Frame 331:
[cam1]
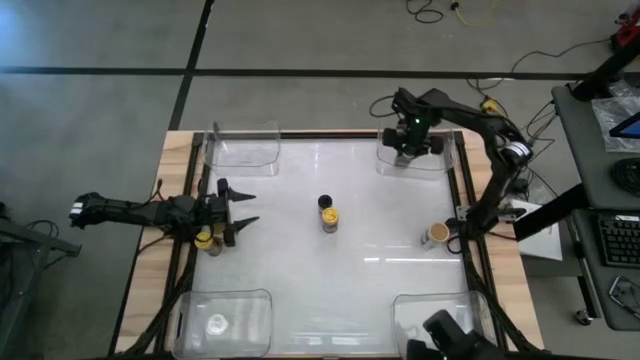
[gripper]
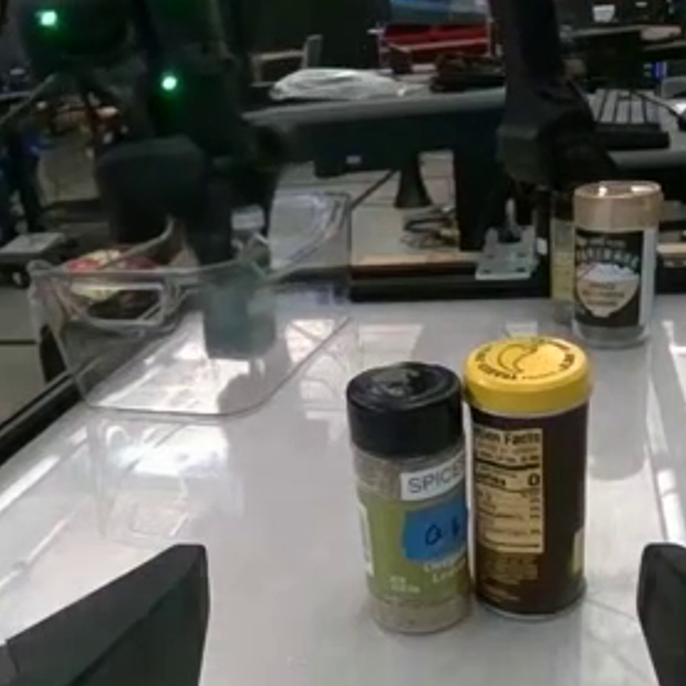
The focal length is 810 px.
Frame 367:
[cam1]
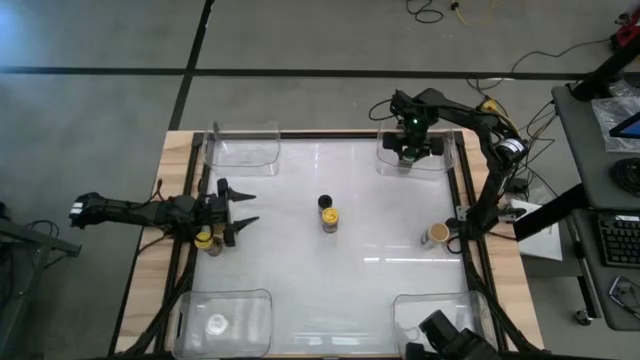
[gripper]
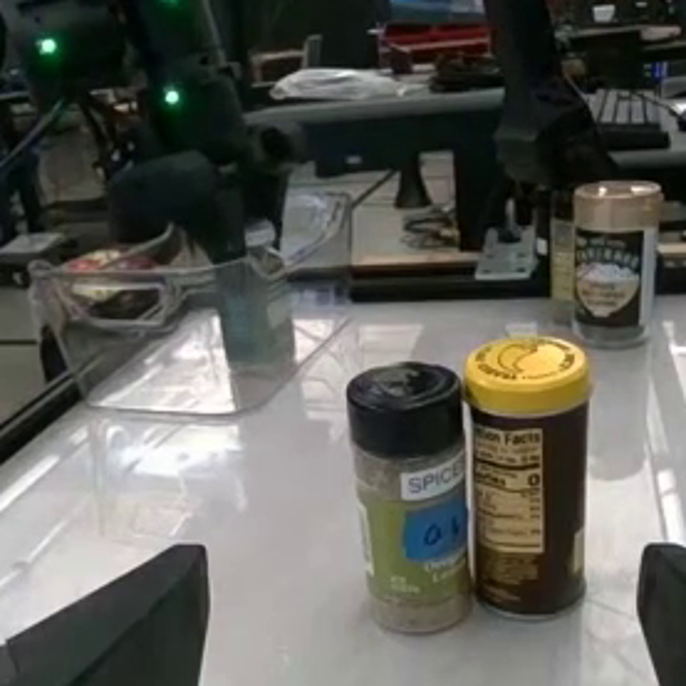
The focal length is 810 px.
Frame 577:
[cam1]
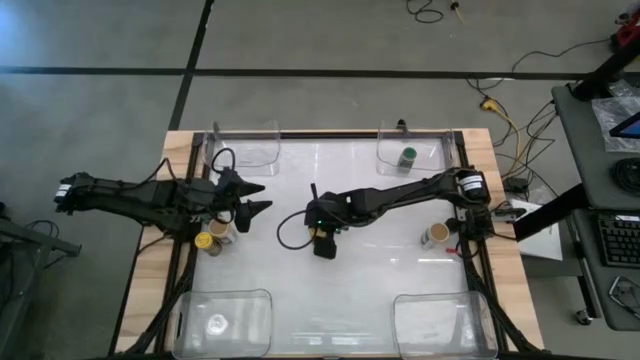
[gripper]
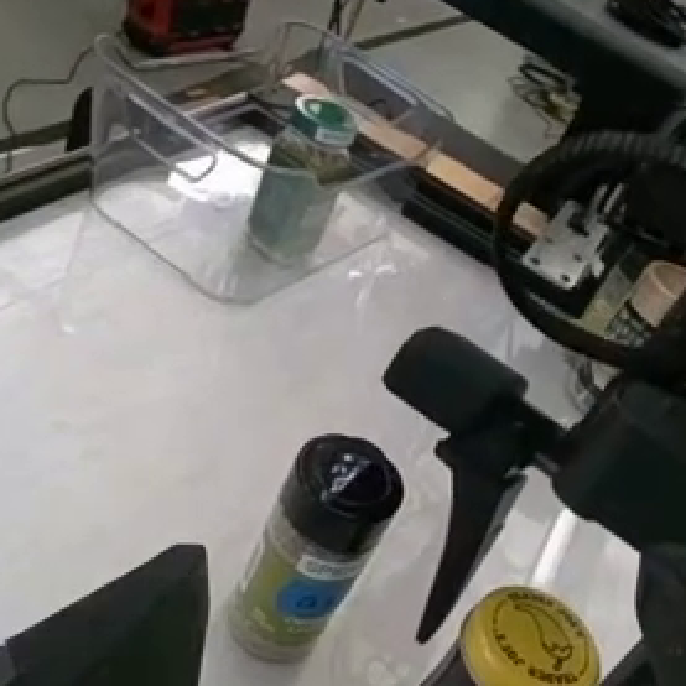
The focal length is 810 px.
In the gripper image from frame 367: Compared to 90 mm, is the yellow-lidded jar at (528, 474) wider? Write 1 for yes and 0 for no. 0
